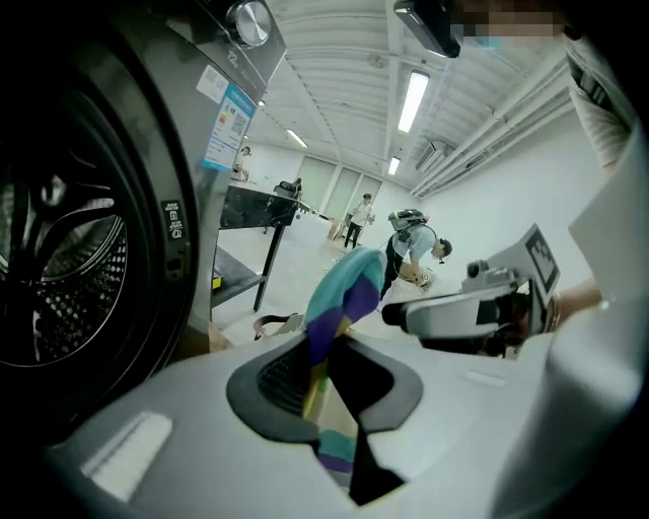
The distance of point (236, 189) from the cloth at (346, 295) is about 0.50 meters.
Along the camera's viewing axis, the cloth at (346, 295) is 0.09 meters out.
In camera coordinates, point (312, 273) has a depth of 2.12 meters.
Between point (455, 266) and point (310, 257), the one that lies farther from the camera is point (310, 257).
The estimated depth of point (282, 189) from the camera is 3.09 meters.
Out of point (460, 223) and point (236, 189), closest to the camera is point (236, 189).
